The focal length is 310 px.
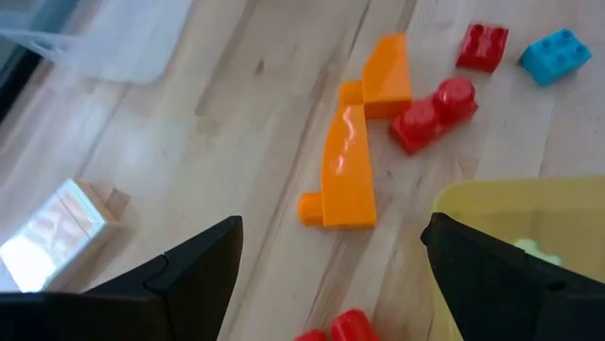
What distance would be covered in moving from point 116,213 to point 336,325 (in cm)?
22.5

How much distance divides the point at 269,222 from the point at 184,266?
193mm

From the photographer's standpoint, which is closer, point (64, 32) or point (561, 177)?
point (561, 177)

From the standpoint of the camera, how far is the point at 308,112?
28.4 cm

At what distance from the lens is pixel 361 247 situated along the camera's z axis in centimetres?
24.2

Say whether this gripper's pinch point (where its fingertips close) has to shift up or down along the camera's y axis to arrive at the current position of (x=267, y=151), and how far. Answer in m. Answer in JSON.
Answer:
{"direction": "up", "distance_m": 0.040}

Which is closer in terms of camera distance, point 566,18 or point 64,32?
point 566,18

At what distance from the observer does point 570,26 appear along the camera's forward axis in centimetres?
26.4

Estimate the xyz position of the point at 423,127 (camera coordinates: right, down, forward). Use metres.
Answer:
(0.088, -0.034, 0.225)

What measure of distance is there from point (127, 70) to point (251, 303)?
283 mm

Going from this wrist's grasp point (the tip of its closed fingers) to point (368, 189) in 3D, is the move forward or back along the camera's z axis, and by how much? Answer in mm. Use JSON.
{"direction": "forward", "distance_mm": 113}

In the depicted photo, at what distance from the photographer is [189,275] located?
0.07 meters

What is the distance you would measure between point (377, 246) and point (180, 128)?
0.22 metres

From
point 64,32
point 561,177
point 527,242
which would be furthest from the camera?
point 64,32

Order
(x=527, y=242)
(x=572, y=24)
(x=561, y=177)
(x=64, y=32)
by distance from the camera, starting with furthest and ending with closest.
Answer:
(x=64, y=32)
(x=572, y=24)
(x=561, y=177)
(x=527, y=242)

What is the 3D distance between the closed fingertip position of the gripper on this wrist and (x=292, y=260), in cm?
14.9

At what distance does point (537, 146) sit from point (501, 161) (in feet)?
0.10

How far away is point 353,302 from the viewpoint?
0.23m

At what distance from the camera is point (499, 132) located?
0.816 feet

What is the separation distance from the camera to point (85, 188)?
289 mm

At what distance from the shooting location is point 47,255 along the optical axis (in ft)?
0.88

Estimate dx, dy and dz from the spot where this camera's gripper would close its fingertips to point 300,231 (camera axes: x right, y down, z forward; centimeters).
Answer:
(-1.4, 2.9, 14.4)

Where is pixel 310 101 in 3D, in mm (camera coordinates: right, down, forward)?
(5, -67, 287)

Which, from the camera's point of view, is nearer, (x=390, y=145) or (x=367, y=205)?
(x=367, y=205)

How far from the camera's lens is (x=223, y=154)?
287mm

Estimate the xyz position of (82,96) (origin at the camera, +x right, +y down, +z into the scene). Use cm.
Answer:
(-24.8, -8.7, 33.9)

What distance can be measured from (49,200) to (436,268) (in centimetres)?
33.9
